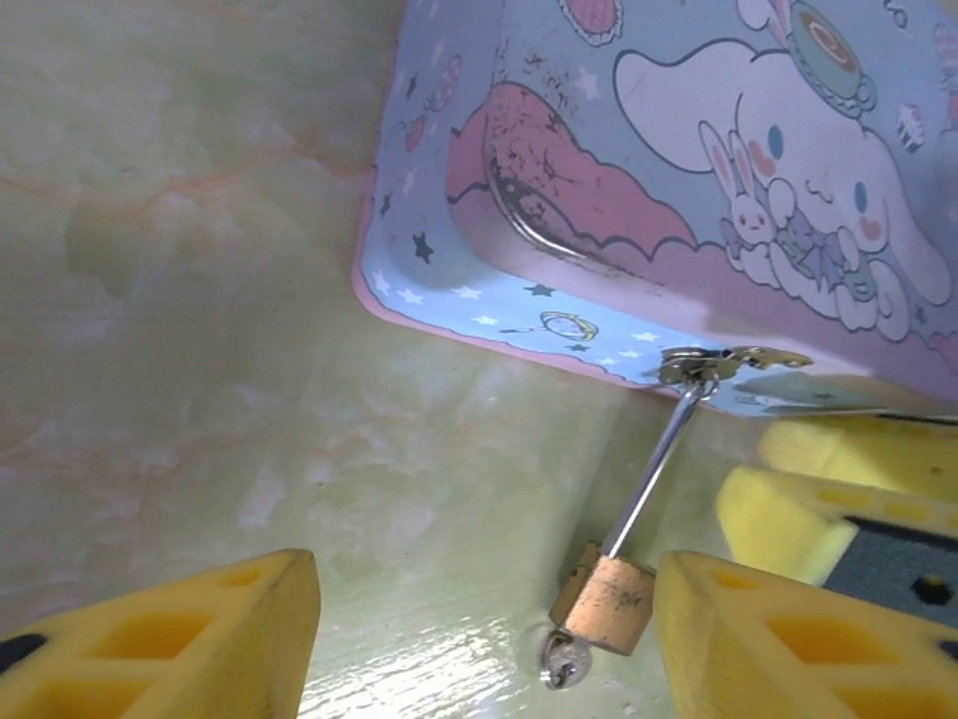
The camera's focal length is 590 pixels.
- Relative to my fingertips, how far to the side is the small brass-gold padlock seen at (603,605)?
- Right by 3.3 cm.
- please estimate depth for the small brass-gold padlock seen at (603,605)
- About 16.4 cm.
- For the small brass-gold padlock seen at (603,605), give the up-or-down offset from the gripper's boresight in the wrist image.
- Down by 6.8 cm.
